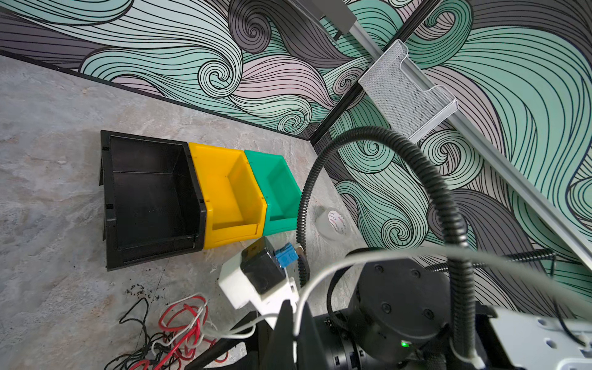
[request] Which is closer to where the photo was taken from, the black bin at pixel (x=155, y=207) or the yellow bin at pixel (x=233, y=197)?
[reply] black bin
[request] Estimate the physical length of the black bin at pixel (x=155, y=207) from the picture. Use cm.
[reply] 18.2
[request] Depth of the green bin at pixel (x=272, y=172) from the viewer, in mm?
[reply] 570
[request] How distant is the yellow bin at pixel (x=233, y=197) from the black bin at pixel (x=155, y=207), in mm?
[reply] 156
